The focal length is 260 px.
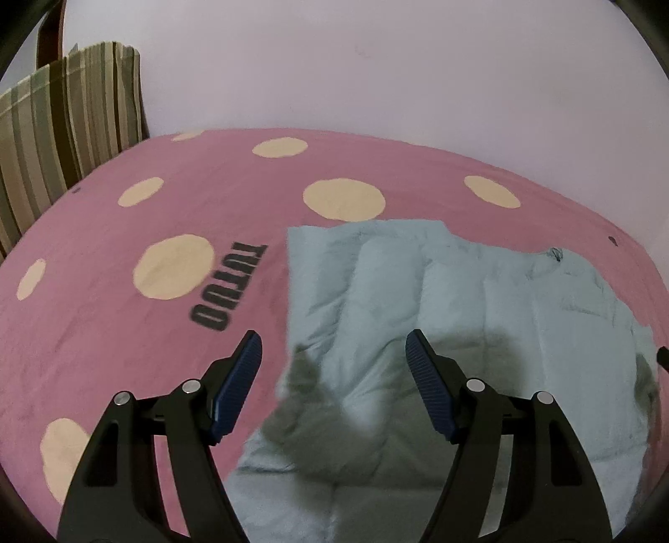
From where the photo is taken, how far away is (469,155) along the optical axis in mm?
484

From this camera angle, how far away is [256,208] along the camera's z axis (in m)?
0.33

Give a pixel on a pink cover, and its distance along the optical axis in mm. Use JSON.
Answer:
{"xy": [126, 343], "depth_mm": 184}

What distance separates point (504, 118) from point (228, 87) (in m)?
0.69

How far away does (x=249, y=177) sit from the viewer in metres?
0.38

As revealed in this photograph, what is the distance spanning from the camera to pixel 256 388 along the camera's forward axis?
18.2 cm

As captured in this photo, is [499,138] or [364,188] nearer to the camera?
[364,188]

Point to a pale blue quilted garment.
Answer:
[439,334]

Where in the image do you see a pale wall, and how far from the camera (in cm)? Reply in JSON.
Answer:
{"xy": [376, 63], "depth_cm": 40.4}

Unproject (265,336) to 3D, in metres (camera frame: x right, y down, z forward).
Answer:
(-0.060, 0.050, 0.213)

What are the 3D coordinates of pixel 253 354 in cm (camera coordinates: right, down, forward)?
(-3.5, 3.3, 10.4)

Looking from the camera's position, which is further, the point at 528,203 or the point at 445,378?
the point at 528,203

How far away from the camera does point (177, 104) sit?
589 mm

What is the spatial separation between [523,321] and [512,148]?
0.48 m

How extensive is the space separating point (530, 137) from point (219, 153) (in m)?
0.68

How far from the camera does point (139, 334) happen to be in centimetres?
19.7

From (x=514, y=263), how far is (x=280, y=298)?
24.2cm

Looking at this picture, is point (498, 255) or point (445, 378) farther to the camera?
point (498, 255)

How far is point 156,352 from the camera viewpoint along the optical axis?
0.19 meters

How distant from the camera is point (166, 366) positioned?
0.18 meters
